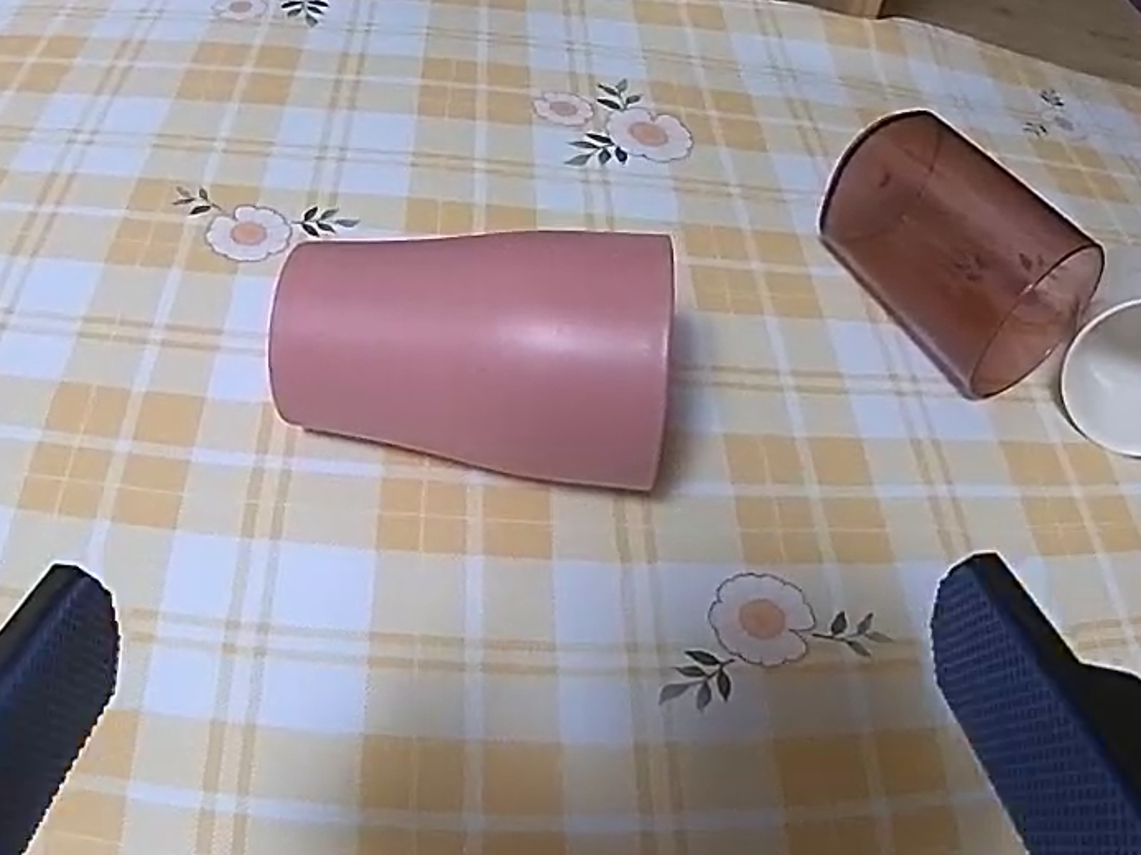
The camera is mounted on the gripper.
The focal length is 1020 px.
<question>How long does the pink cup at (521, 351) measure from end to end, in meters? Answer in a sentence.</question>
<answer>Along its longest axis, the pink cup at (521, 351) measures 0.105 meters.</answer>
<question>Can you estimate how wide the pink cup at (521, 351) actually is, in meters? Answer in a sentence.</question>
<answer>From the image, the width of the pink cup at (521, 351) is estimated at 0.061 meters.</answer>
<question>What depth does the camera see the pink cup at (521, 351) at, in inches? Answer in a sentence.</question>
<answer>The z-distance from the camera to the pink cup at (521, 351) is 9.9 inches.</answer>
